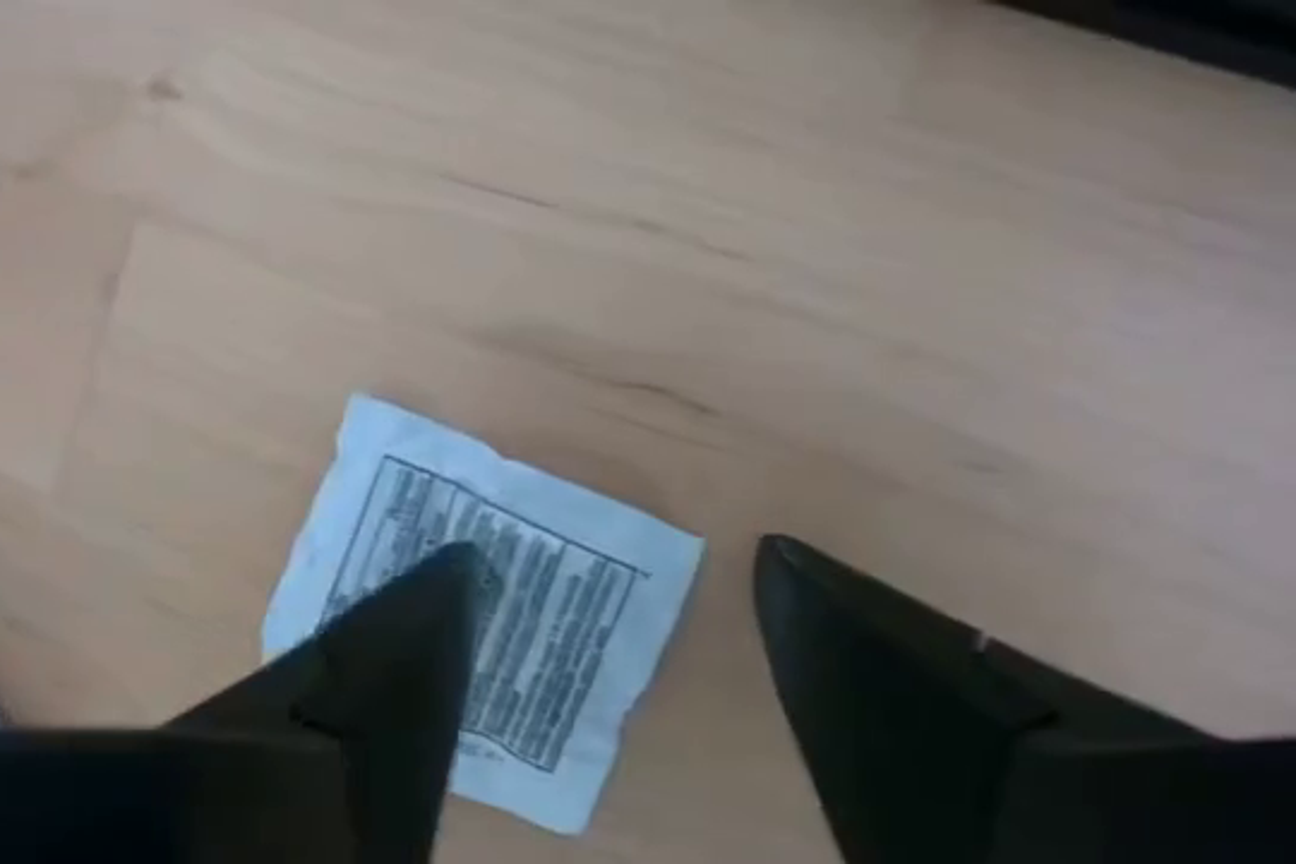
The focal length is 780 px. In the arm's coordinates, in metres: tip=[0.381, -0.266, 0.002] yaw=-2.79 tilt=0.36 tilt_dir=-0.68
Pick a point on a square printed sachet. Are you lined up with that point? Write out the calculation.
Square printed sachet: at (486, 589)
Spot straight below the gripper: (614, 569)
Offset right in the picture ≈ -0.017 m
Offset up in the picture ≈ -0.002 m
Picture right, in the arm's axes = (cos(yaw), sin(yaw)) = (cos(-2.79), sin(-2.79)) = (-0.939, -0.344)
Picture up, in the arm's axes = (-sin(yaw), cos(yaw)) = (0.344, -0.939)
Move = offset right × picture right + offset up × picture up = -0.017 × (-0.939, -0.344) + (-0.002) × (0.344, -0.939) = (0.015, 0.008) m
New position = tip + move = (0.381, -0.266) + (0.015, 0.008) = (0.396, -0.258) m
Length of the move = √(0.015² + 0.008²) = 0.017 m
Lined up (within 0.02 m)? 0.017 < 0.02, so yes
